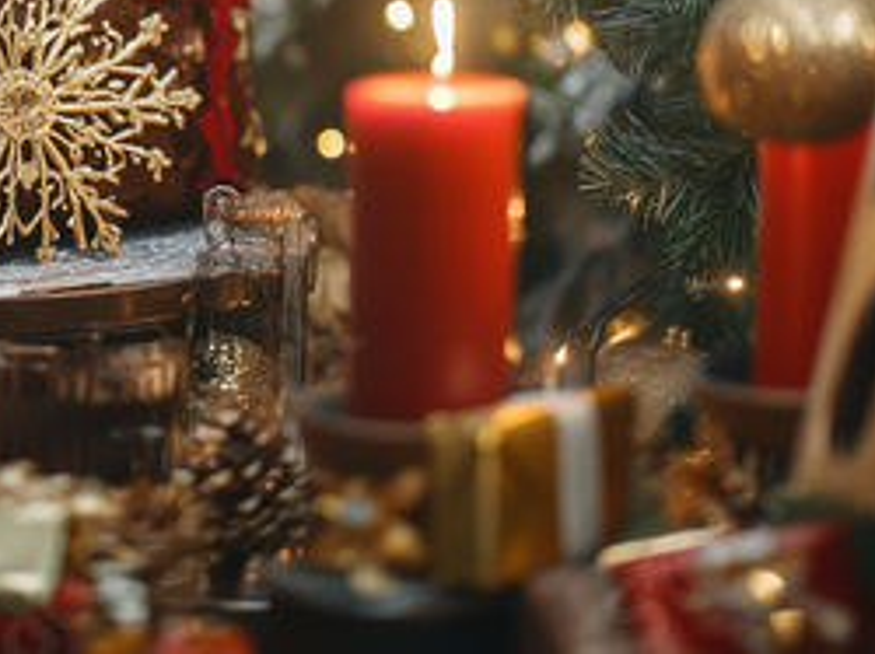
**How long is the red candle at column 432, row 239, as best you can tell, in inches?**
around 4.7 inches

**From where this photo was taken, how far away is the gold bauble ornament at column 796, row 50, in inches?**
around 38.0 inches

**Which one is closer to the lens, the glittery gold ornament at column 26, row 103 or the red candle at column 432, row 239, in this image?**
the red candle

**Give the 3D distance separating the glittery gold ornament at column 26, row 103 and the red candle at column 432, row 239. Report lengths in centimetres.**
around 34.2 centimetres

